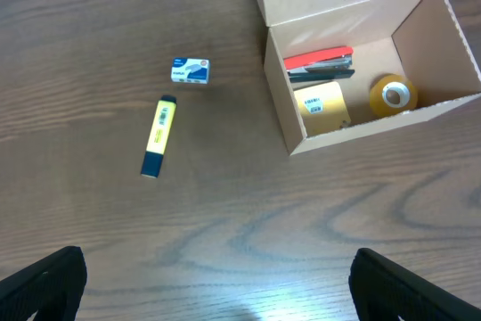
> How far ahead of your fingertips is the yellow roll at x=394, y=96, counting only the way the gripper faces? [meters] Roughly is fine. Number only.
0.31
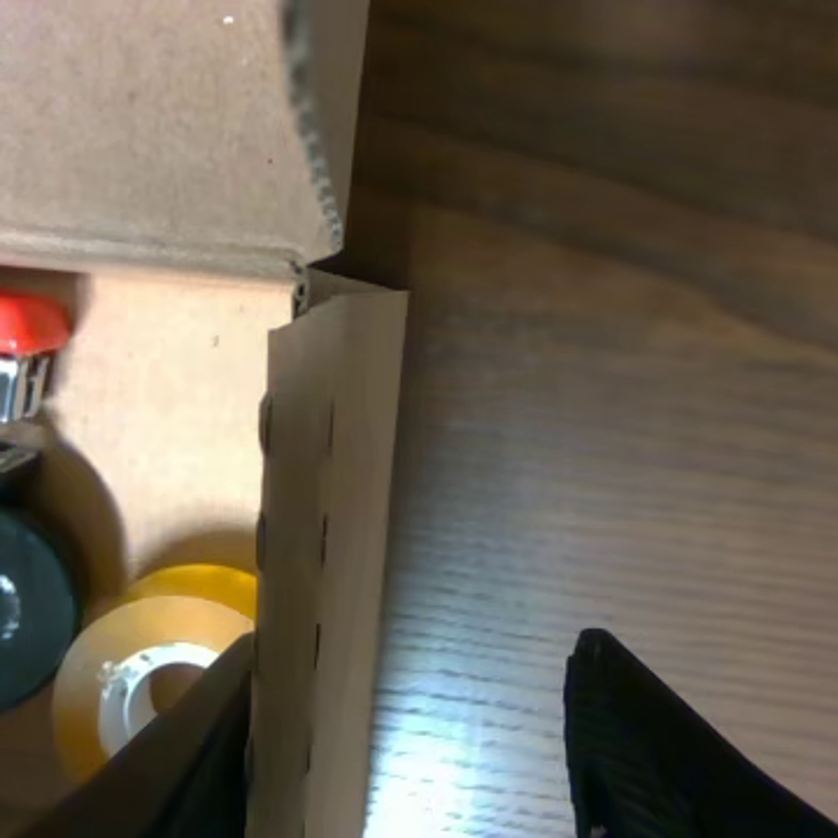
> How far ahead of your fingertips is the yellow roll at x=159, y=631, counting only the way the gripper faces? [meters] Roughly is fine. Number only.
0.05
